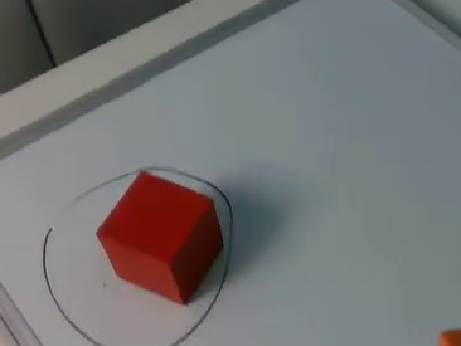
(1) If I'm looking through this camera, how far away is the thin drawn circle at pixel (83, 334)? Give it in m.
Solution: The depth is 0.461 m.
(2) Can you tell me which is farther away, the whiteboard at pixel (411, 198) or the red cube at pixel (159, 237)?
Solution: the whiteboard
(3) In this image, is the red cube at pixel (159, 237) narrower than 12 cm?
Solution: Yes.
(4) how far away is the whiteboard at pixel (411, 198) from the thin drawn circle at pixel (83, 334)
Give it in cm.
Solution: roughly 22.3 cm
